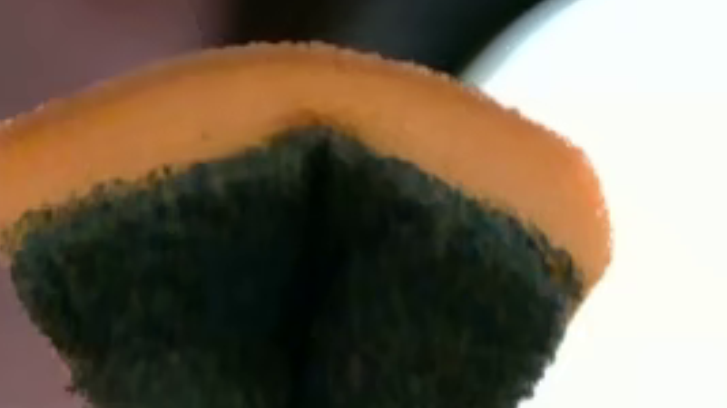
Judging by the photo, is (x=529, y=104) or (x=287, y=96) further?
(x=529, y=104)

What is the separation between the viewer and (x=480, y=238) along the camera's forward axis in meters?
0.07

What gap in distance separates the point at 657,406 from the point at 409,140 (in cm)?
26.1

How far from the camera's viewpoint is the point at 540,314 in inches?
3.00

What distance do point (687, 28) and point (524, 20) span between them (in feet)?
0.18

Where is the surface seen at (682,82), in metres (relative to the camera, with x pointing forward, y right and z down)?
(0.269, 0.095, -0.037)

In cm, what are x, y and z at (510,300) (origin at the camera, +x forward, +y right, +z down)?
(7.5, 1.2, 0.8)

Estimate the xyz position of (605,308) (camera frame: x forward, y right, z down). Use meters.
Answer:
(0.285, 0.075, 0.032)

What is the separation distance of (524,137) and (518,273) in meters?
0.01

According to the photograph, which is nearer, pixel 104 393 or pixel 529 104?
pixel 104 393

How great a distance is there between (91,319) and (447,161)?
0.03 m

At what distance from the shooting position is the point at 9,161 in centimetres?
7.3

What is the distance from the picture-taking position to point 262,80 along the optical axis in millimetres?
75

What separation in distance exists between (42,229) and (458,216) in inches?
1.33

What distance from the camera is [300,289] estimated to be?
75 millimetres

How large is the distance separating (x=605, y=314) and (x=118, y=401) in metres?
0.23

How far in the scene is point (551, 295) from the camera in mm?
76

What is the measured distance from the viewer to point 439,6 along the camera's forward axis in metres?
0.23

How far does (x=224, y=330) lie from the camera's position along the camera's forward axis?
0.241 ft

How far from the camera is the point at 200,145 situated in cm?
7.2
